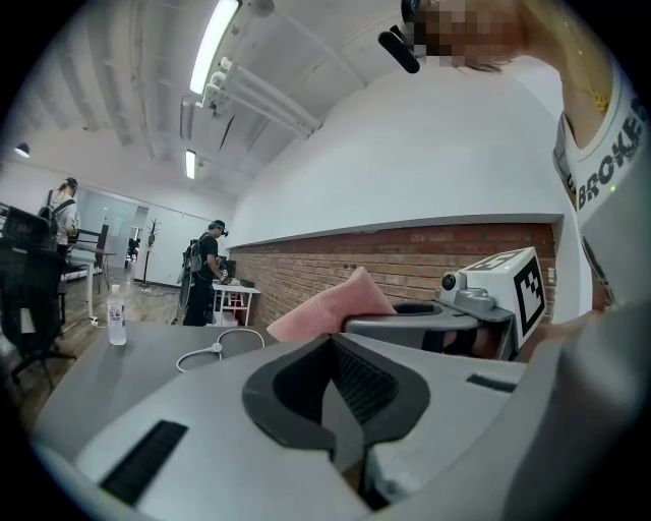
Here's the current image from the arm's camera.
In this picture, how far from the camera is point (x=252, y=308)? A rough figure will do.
214 centimetres
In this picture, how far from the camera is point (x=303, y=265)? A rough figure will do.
142 centimetres
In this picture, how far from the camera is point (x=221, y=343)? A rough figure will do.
55 centimetres
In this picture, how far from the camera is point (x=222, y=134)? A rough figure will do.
174 centimetres
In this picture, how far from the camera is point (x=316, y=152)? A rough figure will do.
146 centimetres
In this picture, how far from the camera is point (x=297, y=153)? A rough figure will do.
184 centimetres
